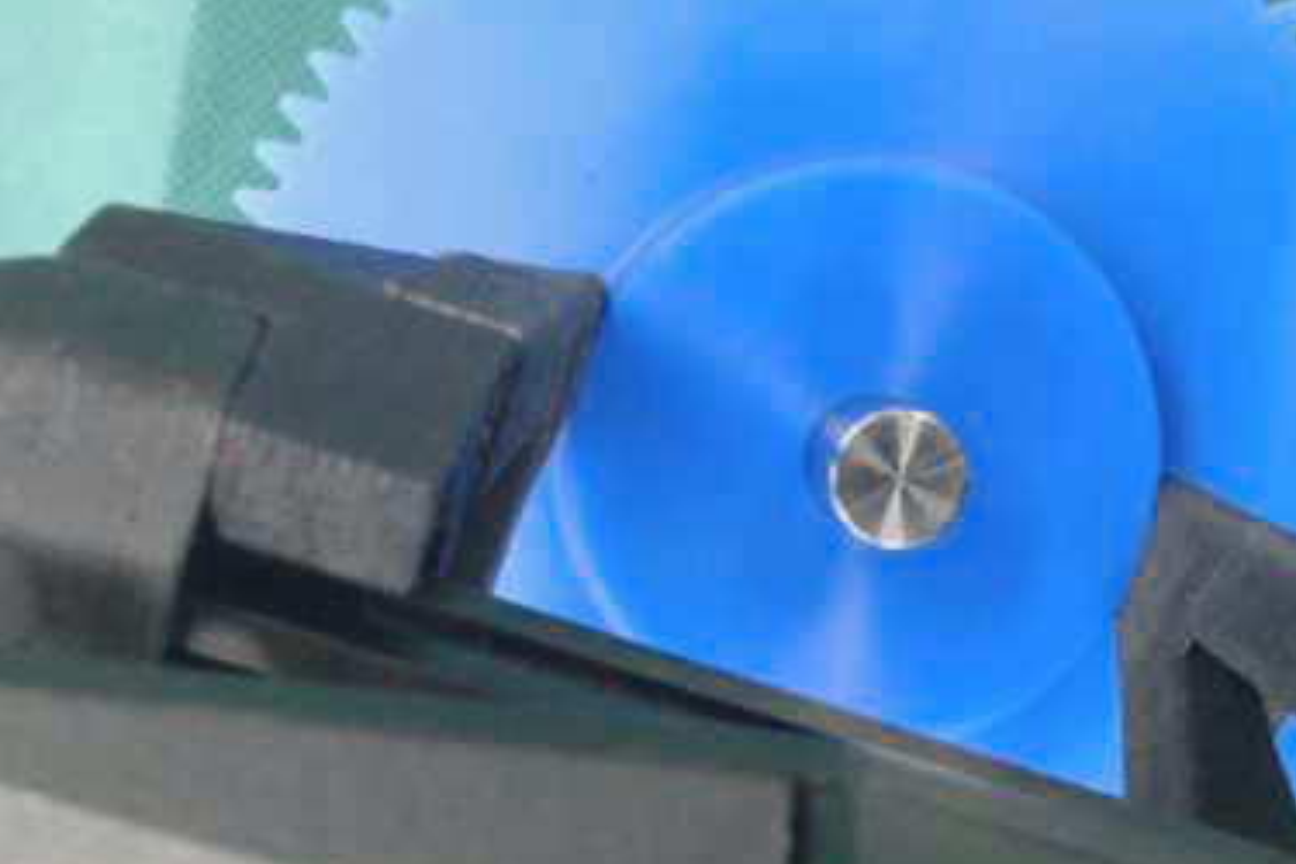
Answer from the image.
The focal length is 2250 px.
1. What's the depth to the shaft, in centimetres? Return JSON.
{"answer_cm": 17.7}
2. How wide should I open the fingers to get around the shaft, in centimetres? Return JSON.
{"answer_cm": 1.1}
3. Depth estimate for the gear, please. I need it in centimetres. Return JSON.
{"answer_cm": 17.3}
